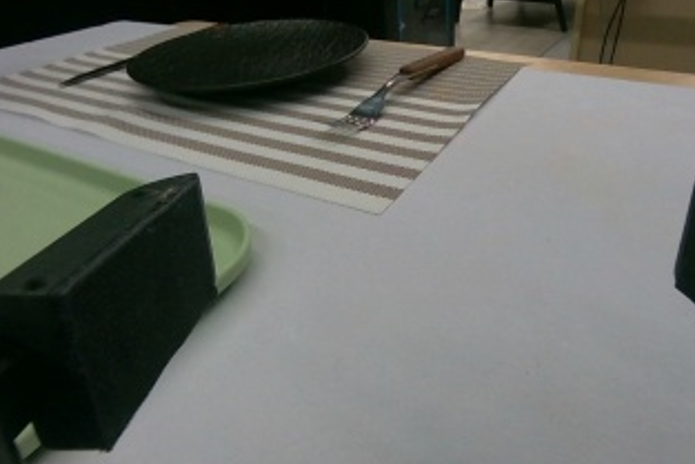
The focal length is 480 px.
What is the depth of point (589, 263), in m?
0.207
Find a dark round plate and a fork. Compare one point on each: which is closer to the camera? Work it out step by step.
Dark round plate: at (258, 54), depth: about 46.4 cm
Fork: at (367, 114), depth: about 35.2 cm
Depths: 35.2 < 46.4
Closer to the camera: fork
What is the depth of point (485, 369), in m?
0.165
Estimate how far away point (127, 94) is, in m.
0.411
